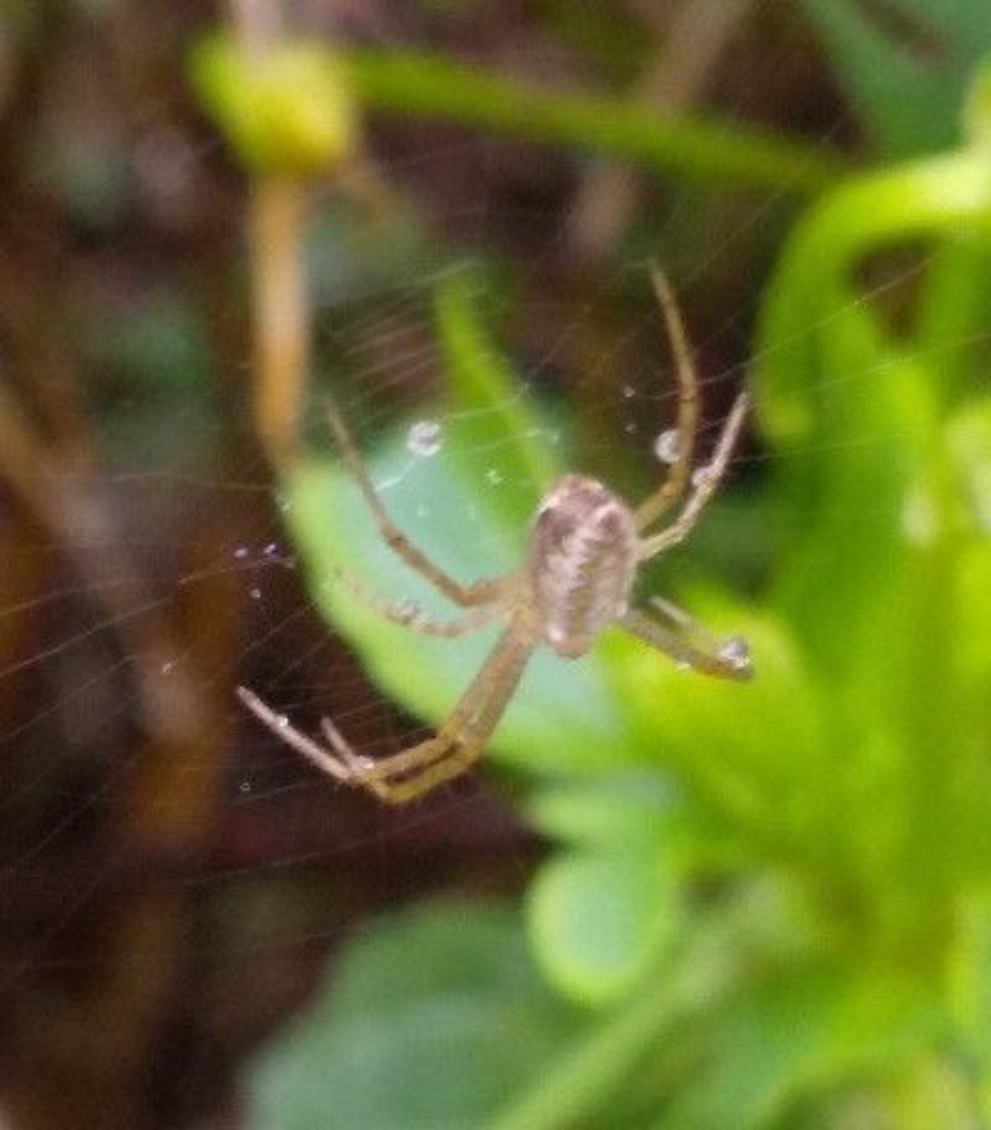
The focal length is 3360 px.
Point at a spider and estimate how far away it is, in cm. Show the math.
Pixel: (541, 595)
Edge pixels: (323, 769), (744, 412)
Span in the image = √((744 − 323)² + (769 − 412)²) = 552 px
Physical span ≈ 1.6 cm
Depth = focal length × physical span / span in the image = 3360 × 1.6 / 552 = 9.7 cm
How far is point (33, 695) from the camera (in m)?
0.116
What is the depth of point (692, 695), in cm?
9.0
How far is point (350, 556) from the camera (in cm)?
10.0
